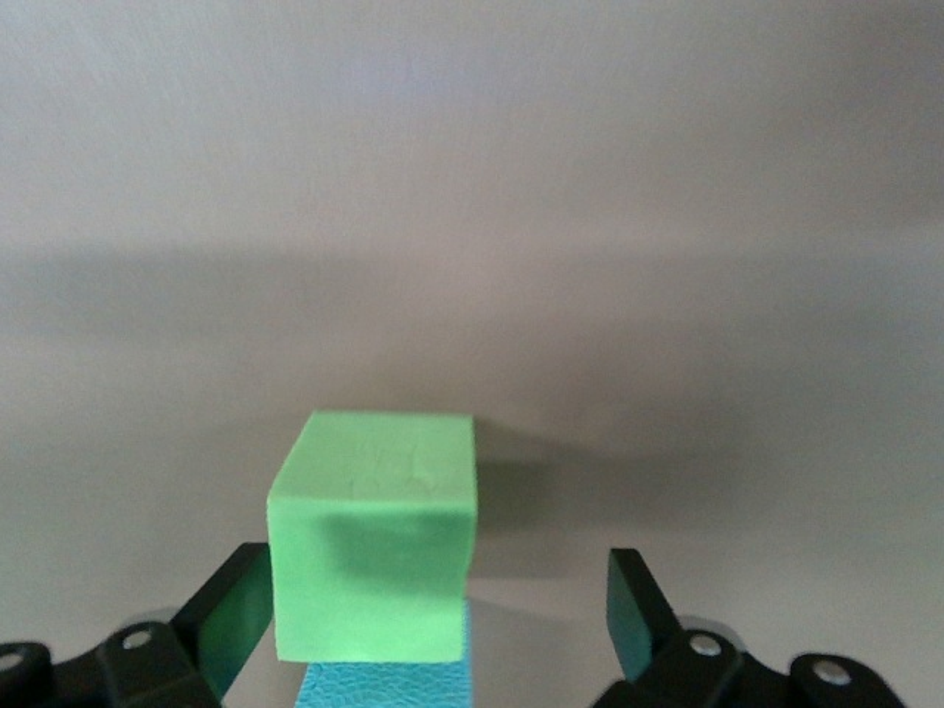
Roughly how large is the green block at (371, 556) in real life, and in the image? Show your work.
Physical size ≈ 7.9 cm
Edge pixels: (371, 413), (371, 661)
Size in the image = 661 - 413 = 248 px
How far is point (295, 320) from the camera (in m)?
0.203
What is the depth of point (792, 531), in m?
0.237
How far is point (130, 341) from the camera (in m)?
0.206
